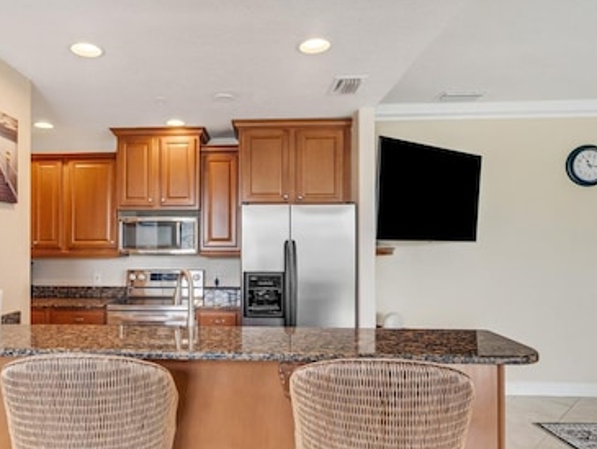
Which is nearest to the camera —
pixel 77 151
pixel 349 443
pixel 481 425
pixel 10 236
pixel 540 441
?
pixel 349 443

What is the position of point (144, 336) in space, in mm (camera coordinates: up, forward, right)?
(-425, 1722, -587)

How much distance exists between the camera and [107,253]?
14.4 ft

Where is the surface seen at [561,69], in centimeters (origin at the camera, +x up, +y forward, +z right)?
(109, 372, 182)

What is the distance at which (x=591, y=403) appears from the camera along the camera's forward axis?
4.37 m

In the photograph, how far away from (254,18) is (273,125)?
5.81 ft

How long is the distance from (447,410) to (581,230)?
3.93 m

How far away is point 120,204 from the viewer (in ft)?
13.2

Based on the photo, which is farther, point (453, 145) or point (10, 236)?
point (453, 145)

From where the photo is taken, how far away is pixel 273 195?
3.88 metres

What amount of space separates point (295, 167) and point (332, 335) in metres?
2.19

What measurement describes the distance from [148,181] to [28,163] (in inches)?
58.1

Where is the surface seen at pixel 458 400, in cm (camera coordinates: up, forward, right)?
(-45, 128, 40)

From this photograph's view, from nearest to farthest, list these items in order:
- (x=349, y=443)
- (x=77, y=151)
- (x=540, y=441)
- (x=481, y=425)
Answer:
(x=349, y=443) < (x=481, y=425) < (x=540, y=441) < (x=77, y=151)

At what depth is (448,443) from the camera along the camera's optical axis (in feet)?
4.26

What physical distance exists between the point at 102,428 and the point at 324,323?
247 cm

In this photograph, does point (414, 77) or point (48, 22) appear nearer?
point (48, 22)

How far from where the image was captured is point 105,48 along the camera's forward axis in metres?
2.29

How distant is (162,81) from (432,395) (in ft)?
7.72

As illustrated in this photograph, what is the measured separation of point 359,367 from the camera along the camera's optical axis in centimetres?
125

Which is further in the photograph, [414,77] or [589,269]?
[589,269]

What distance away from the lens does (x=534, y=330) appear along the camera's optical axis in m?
4.52

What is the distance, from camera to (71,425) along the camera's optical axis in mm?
1223
